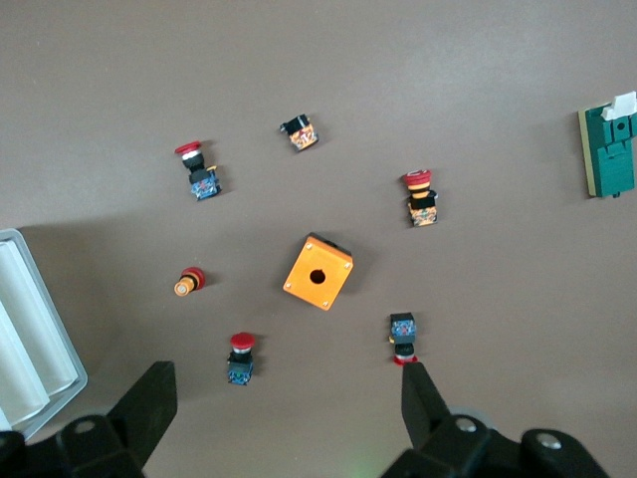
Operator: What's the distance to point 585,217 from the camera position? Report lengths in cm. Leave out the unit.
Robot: 55.4
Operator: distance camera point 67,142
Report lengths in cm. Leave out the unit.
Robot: 56.2
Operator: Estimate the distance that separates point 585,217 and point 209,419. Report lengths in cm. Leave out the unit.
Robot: 68.4
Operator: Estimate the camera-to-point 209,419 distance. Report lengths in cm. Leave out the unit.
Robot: 67.0
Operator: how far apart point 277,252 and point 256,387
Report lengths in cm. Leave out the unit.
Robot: 24.2
